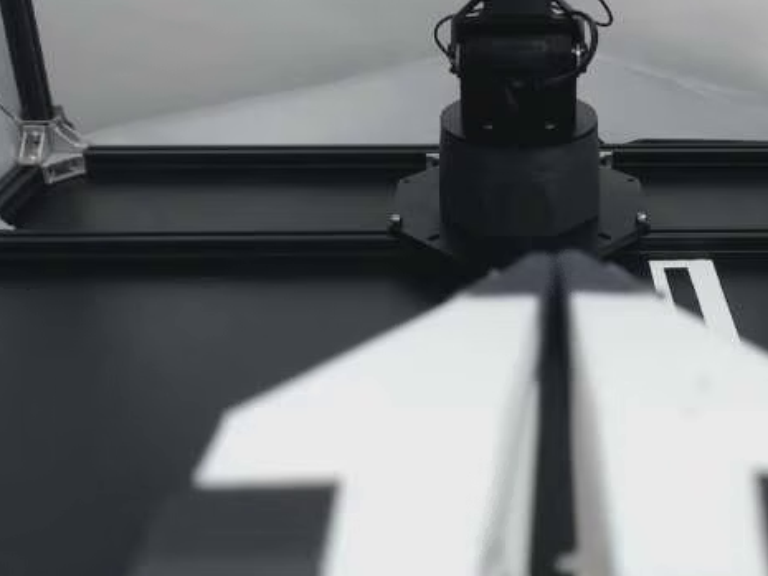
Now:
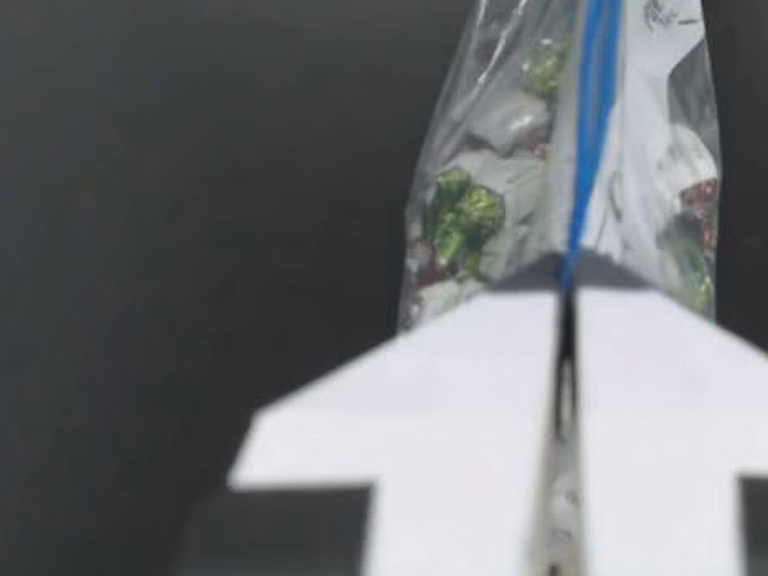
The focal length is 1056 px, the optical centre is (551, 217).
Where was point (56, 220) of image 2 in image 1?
out of view
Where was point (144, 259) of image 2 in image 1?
out of view
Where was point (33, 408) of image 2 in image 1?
out of view
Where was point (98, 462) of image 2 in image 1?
out of view
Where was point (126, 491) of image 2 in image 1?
out of view
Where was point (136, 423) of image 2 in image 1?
out of view
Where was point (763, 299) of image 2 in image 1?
out of view
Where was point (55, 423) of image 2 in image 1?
out of view
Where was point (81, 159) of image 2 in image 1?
out of view
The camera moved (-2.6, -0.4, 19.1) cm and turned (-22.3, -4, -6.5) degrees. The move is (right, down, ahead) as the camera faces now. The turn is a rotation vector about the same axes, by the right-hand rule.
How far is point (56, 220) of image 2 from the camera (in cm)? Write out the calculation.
In image 1: out of view, so can't triangulate
Estimated depth ≈ 32.7 cm
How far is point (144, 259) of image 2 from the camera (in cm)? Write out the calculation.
In image 1: out of view, so can't triangulate
Estimated depth ≈ 32.0 cm
